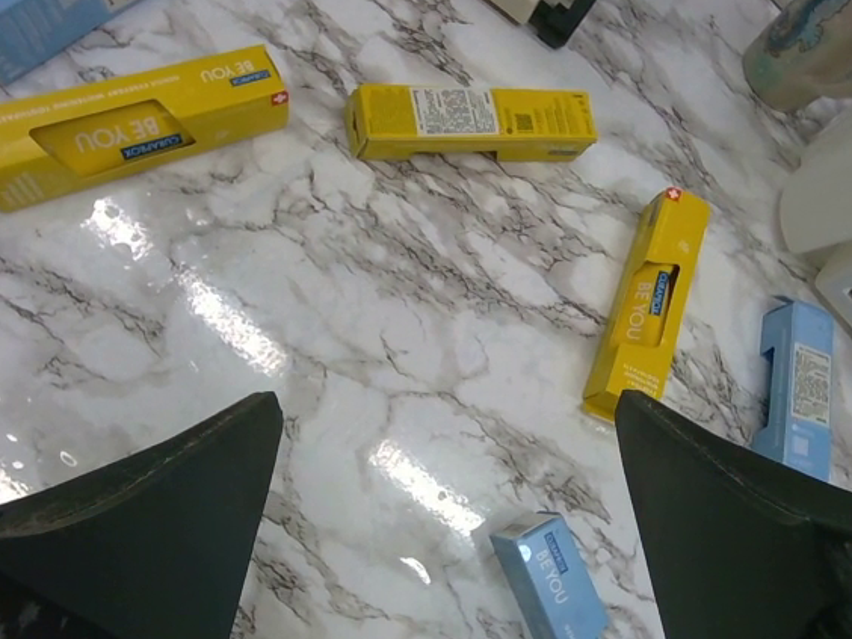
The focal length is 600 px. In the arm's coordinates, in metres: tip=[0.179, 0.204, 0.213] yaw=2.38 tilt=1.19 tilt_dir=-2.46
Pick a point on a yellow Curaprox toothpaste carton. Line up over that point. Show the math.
Yellow Curaprox toothpaste carton: at (53, 144)
Where the gripper would land: (346, 463)
Gap right in the picture ≈ -0.160 m
Gap up in the picture ≈ 0.152 m
Picture right, in the arm's axes = (cos(yaw), sin(yaw)) = (cos(2.38), sin(2.38)) = (-0.724, 0.690)
Picture up, in the arm's axes = (-sin(yaw), cos(yaw)) = (-0.690, -0.724)
Move = gap right * picture right + gap up * picture up = -0.160 * (-0.724, 0.690) + 0.152 * (-0.690, -0.724) = (0.011, -0.220) m
New position = tip + move = (0.179, 0.204) + (0.011, -0.220) = (0.190, -0.016) m
Length of the move = sqrt(0.011^2 + (-0.220)^2) = 0.220 m
Lined up before moving (within 0.02 m)? 0.220 >= 0.02, so no
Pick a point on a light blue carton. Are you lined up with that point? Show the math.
Light blue carton: at (537, 552)
Where the gripper would land: (346, 463)
Gap right in the picture ≈ 0.098 m
Gap up in the picture ≈ -0.048 m
Picture right, in the arm's axes = (cos(yaw), sin(yaw)) = (cos(2.38), sin(2.38)) = (-0.724, 0.690)
Picture up, in the arm's axes = (-sin(yaw), cos(yaw)) = (-0.690, -0.724)
Move = gap right * picture right + gap up * picture up = 0.098 * (-0.724, 0.690) + (-0.048) * (-0.690, -0.724) = (-0.038, 0.102) m
New position = tip + move = (0.179, 0.204) + (-0.038, 0.102) = (0.141, 0.306) m
Length of the move = sqrt((-0.038)^2 + 0.102^2) = 0.109 m
Lined up (within 0.02 m)? 0.109 >= 0.02, so no
